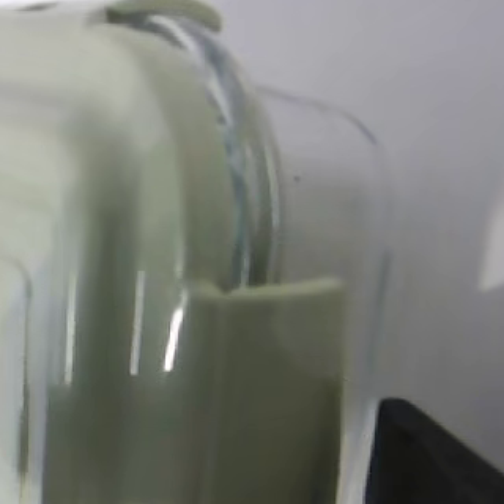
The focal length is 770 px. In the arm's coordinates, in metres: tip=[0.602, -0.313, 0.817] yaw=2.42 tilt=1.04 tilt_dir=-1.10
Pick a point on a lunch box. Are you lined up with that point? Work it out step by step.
Lunch box: pixel (128, 386)
Spot straight below the gripper: (154, 455)
Gap right in the picture ≈ 0.017 m (measured parallel to the ground, though from here the point appears left of the landing spot)
Gap up in the picture ≈ 0.017 m
Picture right, in the arm's axes = (cos(yaw), sin(yaw)) = (cos(2.42), sin(2.42)) = (-0.751, 0.661)
Picture up, in the arm's axes = (-sin(yaw), cos(yaw)) = (-0.661, -0.751)
Move = gap right * picture right + gap up * picture up = 0.017 * (-0.751, 0.661) + 0.017 * (-0.661, -0.751) = (-0.024, -0.002) m
Goal = tip + move = (0.602, -0.313) + (-0.024, -0.002) = (0.578, -0.315) m
Distance to move = sqrt((-0.024)^2 + (-0.002)^2) = 0.024 m
Lined up (within 0.02 m)? 0.024 >= 0.02, so no
